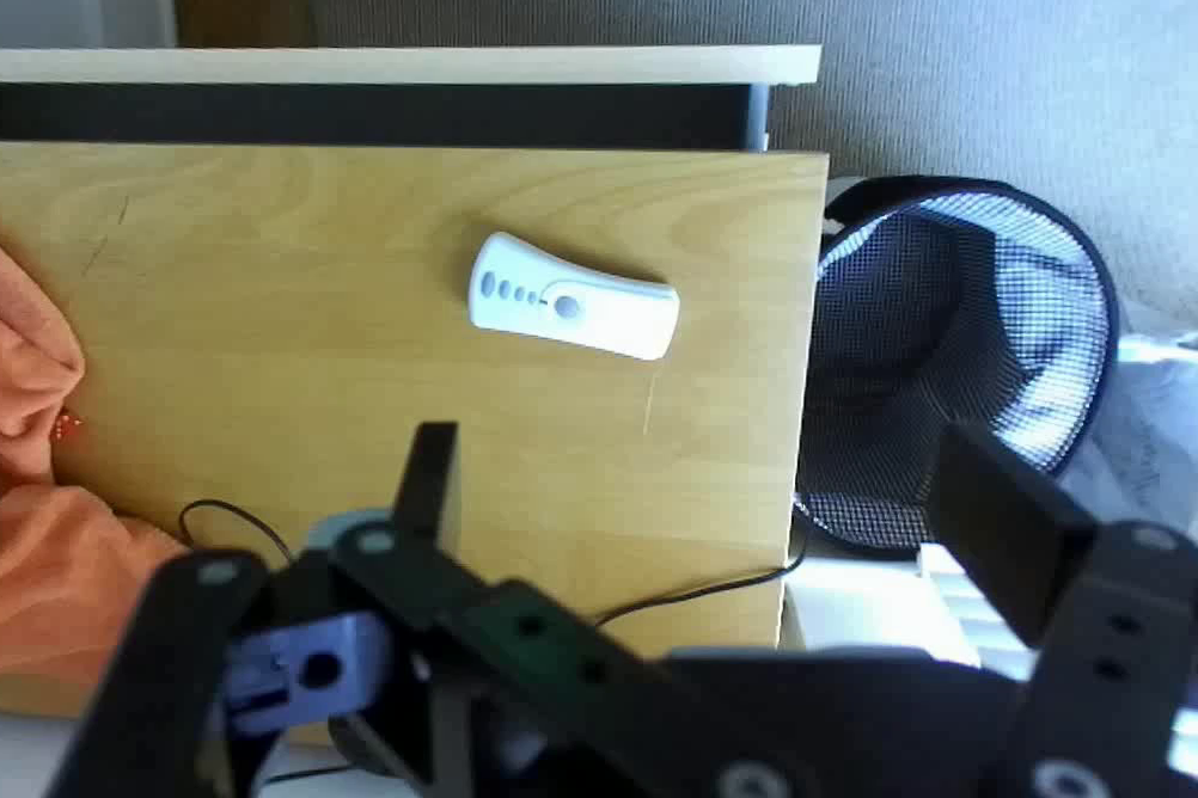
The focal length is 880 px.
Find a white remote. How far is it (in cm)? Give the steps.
Location: (537, 294)
Endpoints: (472, 274), (670, 338)
Apparent size = sqrt((670 - 472)^2 + (338 - 274)^2) = 208 px
Real size ≈ 13.0 cm
Distance from the camera = focal length * real size / apparent size = 880 * 13.0 / 208 = 55.0 cm
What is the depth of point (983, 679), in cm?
9.4
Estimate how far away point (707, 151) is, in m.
0.542
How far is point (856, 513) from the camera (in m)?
0.996
